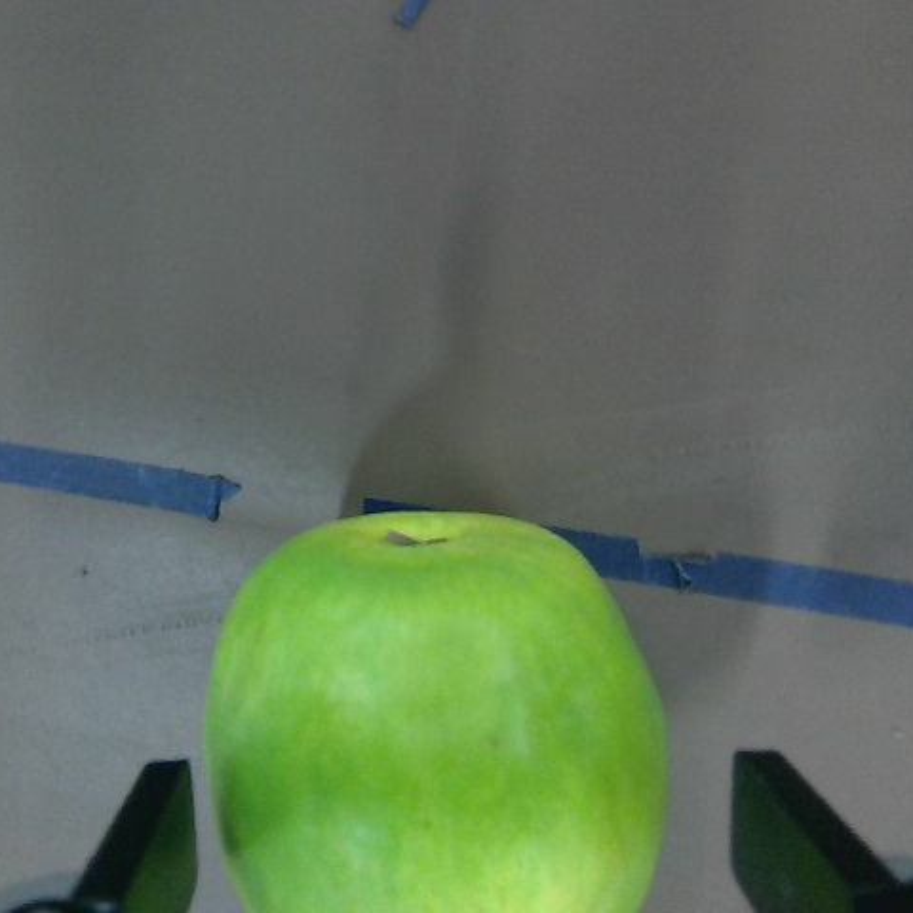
claw alignment to the green apple at pixel [436, 733] (metres; positive means right and up):
(-0.005, 0.022)
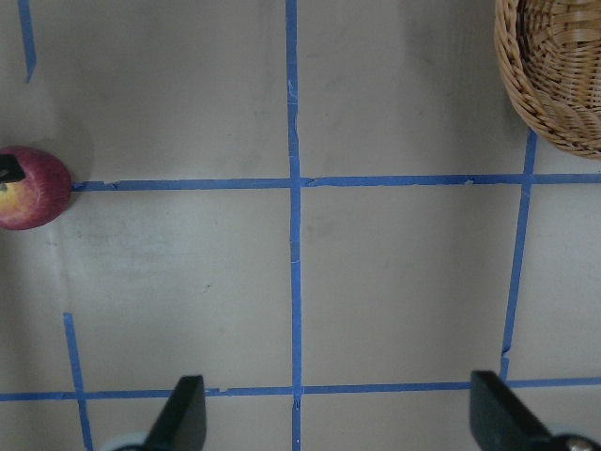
claw alignment to the red apple at pixel [32, 201] (metres; use signs: + is right and up):
(-0.244, 0.054)
